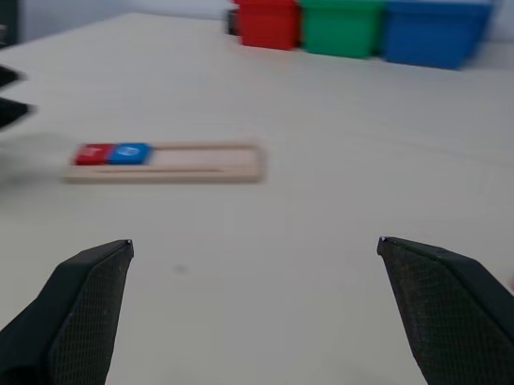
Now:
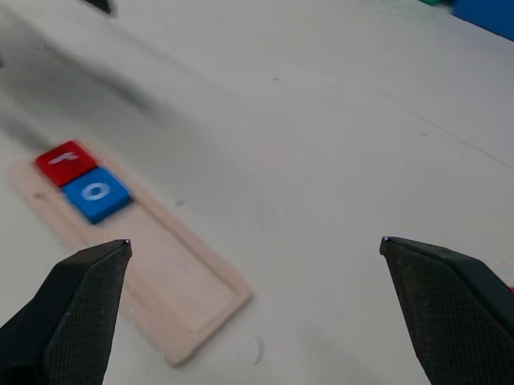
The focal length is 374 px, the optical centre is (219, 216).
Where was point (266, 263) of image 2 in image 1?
[257, 250]
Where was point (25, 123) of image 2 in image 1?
[4, 204]
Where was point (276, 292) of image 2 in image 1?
[274, 270]
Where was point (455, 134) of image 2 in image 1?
[383, 120]
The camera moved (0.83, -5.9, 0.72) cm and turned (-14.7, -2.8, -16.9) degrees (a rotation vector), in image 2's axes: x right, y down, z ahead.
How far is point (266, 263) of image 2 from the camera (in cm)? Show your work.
Same point in image 1: (257, 250)
Lens distortion: small
Corrected for the turn = (257, 250) rotated by (14.7, 2.8, 16.9) degrees = (278, 167)
Disparity in y = 167 - 263 = -96 px
Pixels from centre = 167 - 216 = -49 px
Depth = (focal length * move down - pixels from centre * move ahead) / disparity = (374 * (-5.9) - (-49) * 0.72) / (-96) = (-2206.6 - (-35.28)) / (-96) = -2171.32 / (-96) = 22.6 cm
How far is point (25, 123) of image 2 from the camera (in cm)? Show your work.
Same point in image 1: (4, 204)
Lens distortion: small
Corrected for the turn = (4, 204) rotated by (14.7, 2.8, 16.9) degrees = (42, 45)
Disparity in y = 45 - 123 = -78 px
Pixels from centre = 45 - 216 = -171 px
Depth = (focal length * move down - pixels from centre * move ahead) / disparity = (374 * (-5.9) - (-171) * 0.72) / (-78) = (-2206.6 - (-123.12)) / (-78) = -2083.48 / (-78) = 26.7 cm
